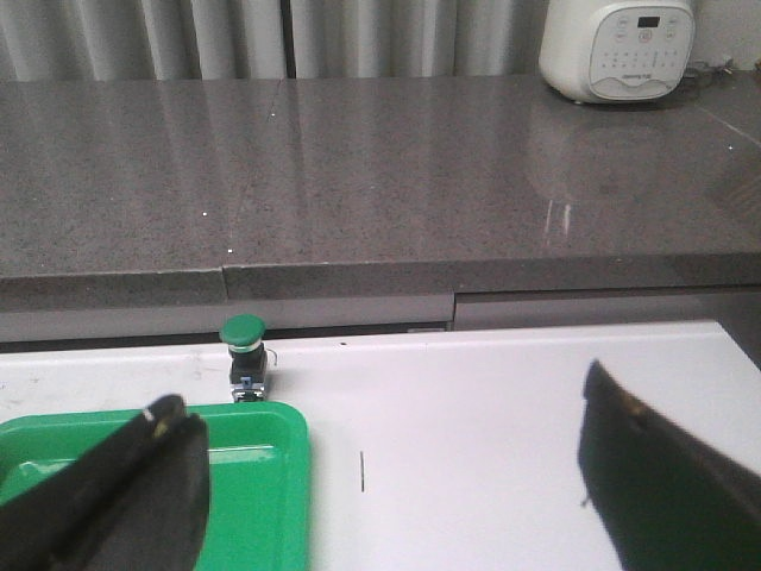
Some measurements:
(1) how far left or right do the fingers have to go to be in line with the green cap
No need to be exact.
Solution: left 12 cm
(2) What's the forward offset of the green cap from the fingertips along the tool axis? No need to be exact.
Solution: 36 cm
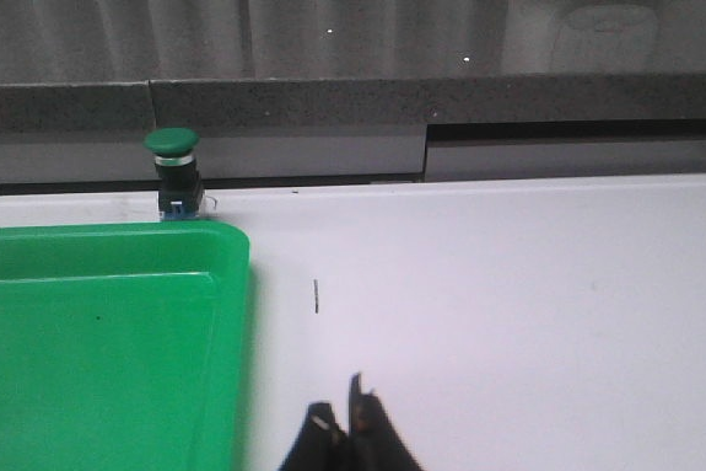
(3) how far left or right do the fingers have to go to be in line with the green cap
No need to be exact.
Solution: left 12 cm
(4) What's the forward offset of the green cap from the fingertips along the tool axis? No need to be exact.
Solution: 34 cm
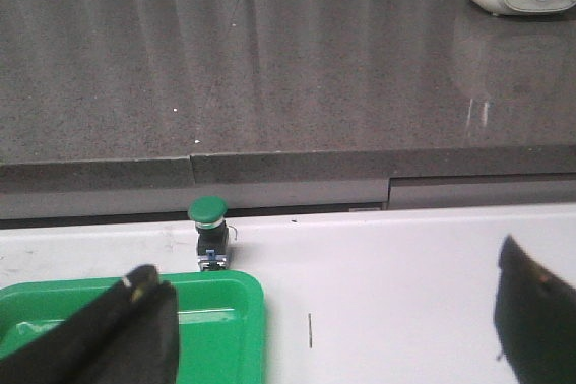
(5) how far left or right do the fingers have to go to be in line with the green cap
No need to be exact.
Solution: left 12 cm
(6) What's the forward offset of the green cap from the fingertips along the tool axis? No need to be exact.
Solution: 36 cm
